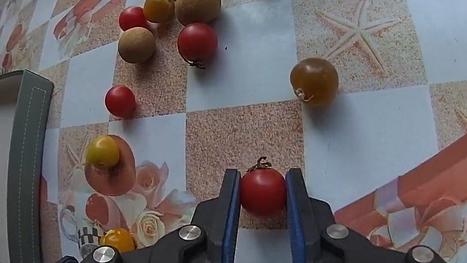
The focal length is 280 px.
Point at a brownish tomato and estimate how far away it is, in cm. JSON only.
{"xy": [314, 80], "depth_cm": 12.2}
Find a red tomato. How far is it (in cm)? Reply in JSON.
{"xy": [262, 192], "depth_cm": 11.0}
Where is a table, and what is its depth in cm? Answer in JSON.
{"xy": [452, 32], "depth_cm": 12.4}
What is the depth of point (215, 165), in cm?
14.7
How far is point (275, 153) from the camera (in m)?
0.139
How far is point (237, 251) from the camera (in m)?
0.133
